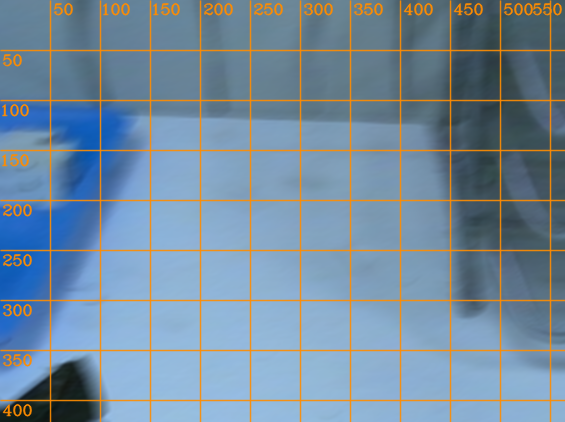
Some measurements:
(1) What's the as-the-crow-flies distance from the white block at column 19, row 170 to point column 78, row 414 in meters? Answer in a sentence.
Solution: The real-world distance between the white block at column 19, row 170 and point column 78, row 414 is approximately 0.556 m.
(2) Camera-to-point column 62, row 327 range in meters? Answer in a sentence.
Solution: From the viewpoint of this photo, point column 62, row 327 is 0.521 m away.
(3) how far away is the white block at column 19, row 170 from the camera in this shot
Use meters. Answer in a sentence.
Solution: The white block at column 19, row 170 sits 0.624 m from the camera.
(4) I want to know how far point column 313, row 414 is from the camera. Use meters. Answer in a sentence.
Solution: The distance between the lens and point column 313, row 414 is 0.452 m.
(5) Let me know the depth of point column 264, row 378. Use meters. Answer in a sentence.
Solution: The range from the camera to point column 264, row 378 is 0.478 m.
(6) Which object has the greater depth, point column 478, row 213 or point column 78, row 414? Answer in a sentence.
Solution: Comparing point column 478, row 213 with point column 78, row 414, the object at greater depth is point column 478, row 213.
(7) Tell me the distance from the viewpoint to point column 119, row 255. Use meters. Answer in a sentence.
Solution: The estimated depth of point column 119, row 255 from the camera is 0.587 m.
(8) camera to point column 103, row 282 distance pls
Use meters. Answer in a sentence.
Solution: Point column 103, row 282 has a depth from the camera of 0.560 m.
